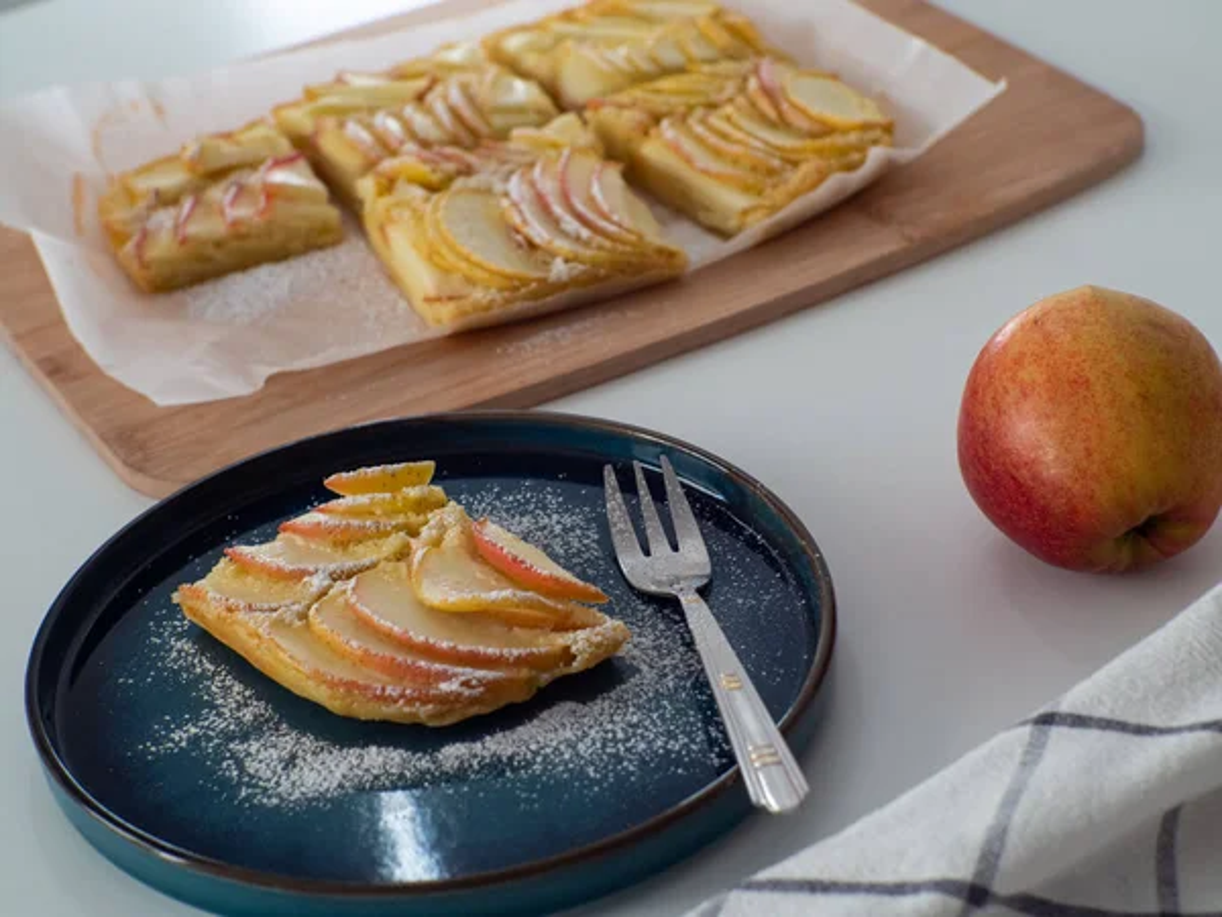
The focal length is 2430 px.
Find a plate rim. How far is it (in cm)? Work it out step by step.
Pixel: (459, 881)
Opposite edges: (43, 771), (831, 587)
Size in pixels = sqrt((831 - 43)**2 + (771 - 587)**2) = 809 px
Real size ~ 19.4 cm
Distance = focal length * real size / size in pixels = 2430 * 19.4 / 809 = 58.3 cm
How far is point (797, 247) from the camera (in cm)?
88.7
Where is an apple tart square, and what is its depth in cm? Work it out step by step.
Pixel: (512, 225)
Opposite edges: (365, 225), (658, 225)
Size in pixels = 658 - 365 = 293 px
Real size ~ 10.8 cm
Distance = focal length * real size / size in pixels = 2430 * 10.8 / 293 = 89.6 cm
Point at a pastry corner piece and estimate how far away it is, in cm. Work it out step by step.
Pixel: (402, 606)
Opposite edges: (182, 585), (626, 630)
Size in pixels = sqrt((626 - 182)**2 + (630 - 585)**2) = 446 px
Real size ~ 11.7 cm
Distance = focal length * real size / size in pixels = 2430 * 11.7 / 446 = 63.7 cm
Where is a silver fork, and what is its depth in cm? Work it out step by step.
Pixel: (709, 636)
Opposite edges: (607, 465), (791, 807)
Size in pixels = sqrt((791 - 607)**2 + (807 - 465)**2) = 388 px
Real size ~ 9.7 cm
Distance = focal length * real size / size in pixels = 2430 * 9.7 / 388 = 60.8 cm
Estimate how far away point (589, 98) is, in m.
1.02
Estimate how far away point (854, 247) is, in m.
0.88
